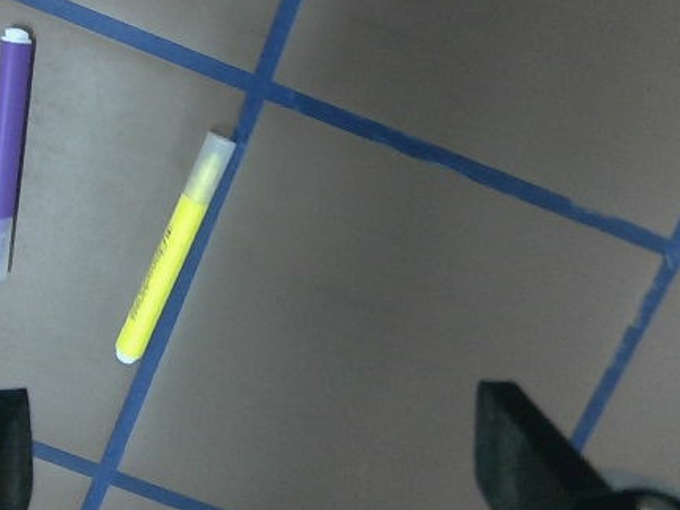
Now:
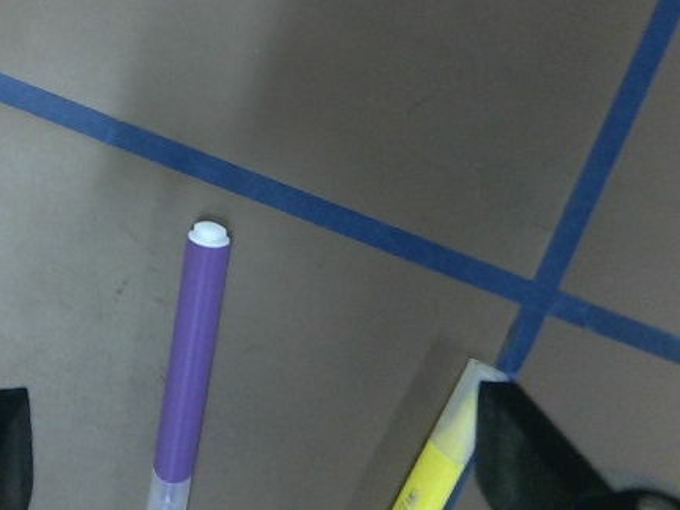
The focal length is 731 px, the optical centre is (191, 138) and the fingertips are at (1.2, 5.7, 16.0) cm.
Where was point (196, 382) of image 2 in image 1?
[10, 145]
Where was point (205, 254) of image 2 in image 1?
[12, 48]
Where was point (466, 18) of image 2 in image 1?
out of view
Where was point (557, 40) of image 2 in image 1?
out of view
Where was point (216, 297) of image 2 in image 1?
[23, 81]
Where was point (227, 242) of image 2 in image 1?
[30, 42]
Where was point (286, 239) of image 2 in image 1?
[75, 42]
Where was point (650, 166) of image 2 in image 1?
out of view
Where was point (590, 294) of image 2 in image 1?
[295, 84]
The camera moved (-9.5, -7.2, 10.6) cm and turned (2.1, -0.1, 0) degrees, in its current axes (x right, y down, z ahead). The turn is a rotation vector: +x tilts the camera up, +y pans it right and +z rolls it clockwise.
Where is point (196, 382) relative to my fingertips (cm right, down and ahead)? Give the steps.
In image 1: (10, 145)
Lens distortion: small
With the camera's turn undone = (10, 145) rotated by (-2.1, 0.1, 0) degrees = (11, 172)
Disparity in y = 172 - 382 = -210 px
Pixels from centre = 172 - 138 = 34 px
Depth = (focal length * move down - pixels from centre * move ahead) / disparity = (731 * (-7.2) - 34 * 10.6) / (-210) = (-5263.2 - 360.4) / (-210) = -5623.6 / (-210) = 26.8 cm
Right of the camera = (x - centre x) * depth / focal length = (196 - 191) * 26.8 / 731 = 0.2 cm
Down from the camera = (y - centre y) * depth / focal length = (382 - 138) * 26.8 / 731 = 8.9 cm
From the fingertips = (right, down, depth) - fingertips = (0.2, 8.9, 26.8) - (1.2, 5.7, 16.0) = (-1.0, 3.2, 10.8) cm
Would the fingertips close on that exact spot? no
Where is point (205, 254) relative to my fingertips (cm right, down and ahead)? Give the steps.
In image 1: (12, 48)
Lens distortion: small
With the camera's turn undone = (12, 48) rotated by (-2.1, 0.1, 0) degrees = (14, 75)
Disparity in x = 14 - 205 = -191 px
Pixels from centre = 14 - 191 = -177 px
Depth = (focal length * move right - pixels from centre * move ahead) / disparity = (731 * (-9.5) - (-177) * 10.6) / (-191) = (-6944.5 - (-1876.2)) / (-191) = -5068.3 / (-191) = 26.5 cm
Right of the camera = (x - centre x) * depth / focal length = (205 - 191) * 26.5 / 731 = 0.5 cm
Down from the camera = (y - centre y) * depth / focal length = (254 - 138) * 26.5 / 731 = 4.2 cm
From the fingertips = (right, down, depth) - fingertips = (0.5, 4.2, 26.5) - (1.2, 5.7, 16.0) = (-0.7, -1.5, 10.5) cm
Would the fingertips close on that exact spot? no
